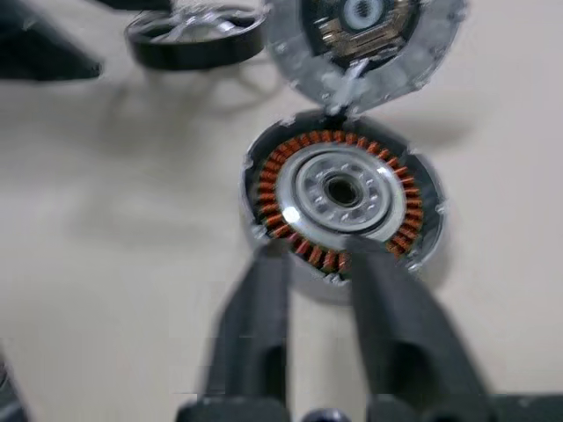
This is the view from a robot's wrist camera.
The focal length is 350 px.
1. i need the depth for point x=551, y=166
It's 0.204 m away.
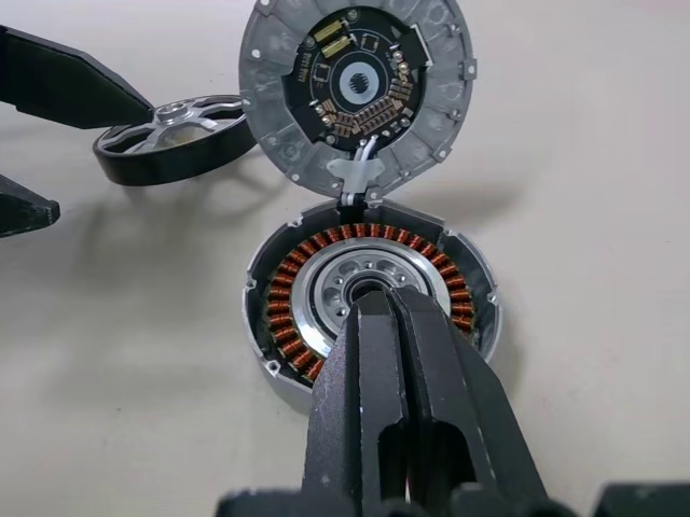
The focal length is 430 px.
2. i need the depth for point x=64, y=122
It's 0.167 m away.
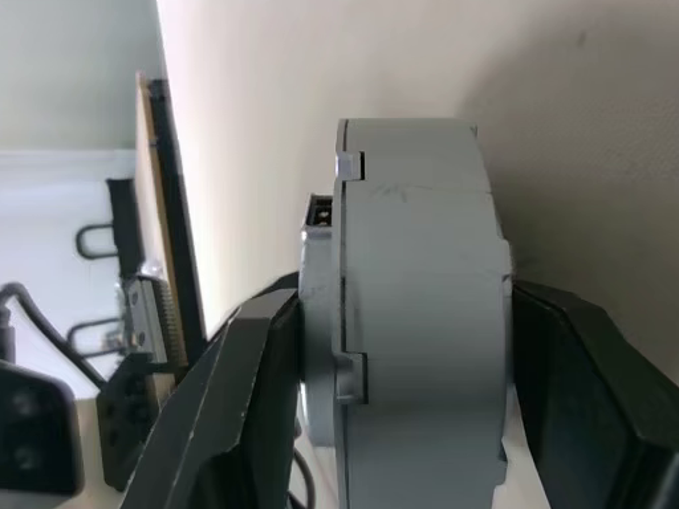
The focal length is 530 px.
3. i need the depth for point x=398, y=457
It's 0.085 m away.
